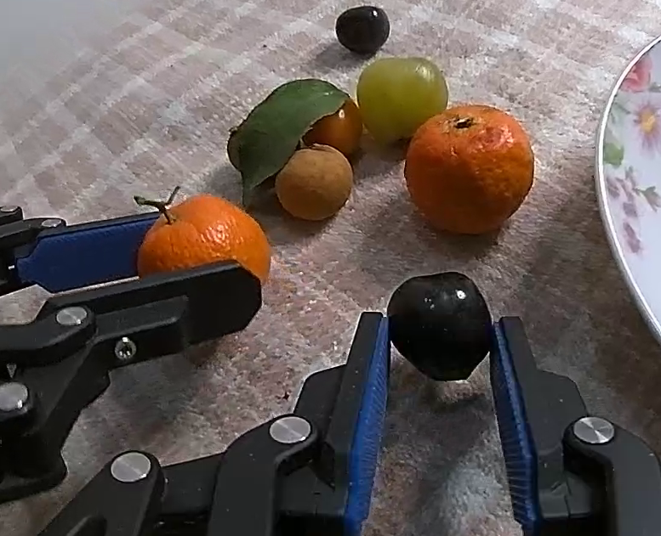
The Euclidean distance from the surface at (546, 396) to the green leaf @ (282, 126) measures 12.2 cm.
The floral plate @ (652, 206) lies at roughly 12.0 cm from the camera.
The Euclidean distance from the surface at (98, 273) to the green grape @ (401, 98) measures 11.6 cm.
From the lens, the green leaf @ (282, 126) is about 17.0 cm away.
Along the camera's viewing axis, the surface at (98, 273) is 15.1 cm out.
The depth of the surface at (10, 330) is 9.2 cm.
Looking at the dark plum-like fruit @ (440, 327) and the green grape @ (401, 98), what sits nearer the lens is the dark plum-like fruit.
